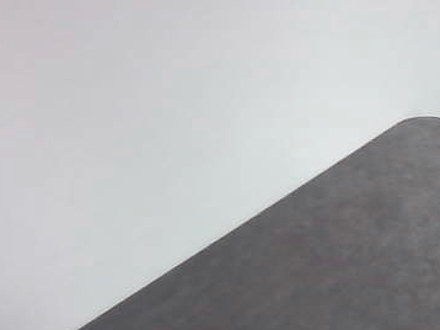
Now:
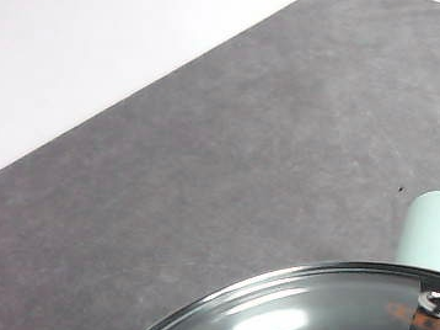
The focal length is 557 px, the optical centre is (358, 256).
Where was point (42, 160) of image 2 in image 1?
[199, 263]
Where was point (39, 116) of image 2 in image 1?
[199, 232]
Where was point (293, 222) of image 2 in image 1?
[378, 310]
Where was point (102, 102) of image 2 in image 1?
[239, 220]
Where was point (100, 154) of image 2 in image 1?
[238, 258]
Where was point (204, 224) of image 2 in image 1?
[314, 311]
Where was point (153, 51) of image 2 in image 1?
[275, 181]
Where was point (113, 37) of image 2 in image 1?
[250, 174]
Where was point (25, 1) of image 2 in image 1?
[197, 156]
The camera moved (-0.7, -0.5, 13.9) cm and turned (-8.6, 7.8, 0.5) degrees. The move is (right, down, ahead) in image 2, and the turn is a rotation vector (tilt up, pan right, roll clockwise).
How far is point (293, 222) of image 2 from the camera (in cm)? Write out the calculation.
Match in image 1: (378, 310)
Lens distortion: small
With the camera's turn undone = (378, 310) rotated by (8.6, -7.8, -0.5) degrees = (302, 226)
Disparity in x = 302 - 293 = 9 px, too small to triangulate
Depth by eye ≈ 41.9 cm
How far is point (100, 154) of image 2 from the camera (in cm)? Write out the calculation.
Match in image 1: (238, 258)
Lens distortion: small
With the camera's turn undone = (238, 258) rotated by (8.6, -7.8, -0.5) degrees = (153, 174)
Disparity in x = 153 - 100 = 53 px
Pixels from centre = 153 - 358 = -205 px
Depth = (focal length * move right - pixels from centre * move ahead) / disparity = (557 * (-0.7) - (-205) * 13.9) / 53 = (-389.9 - (-2849.5)) / 53 = 2459.6 / 53 = 46.4 cm
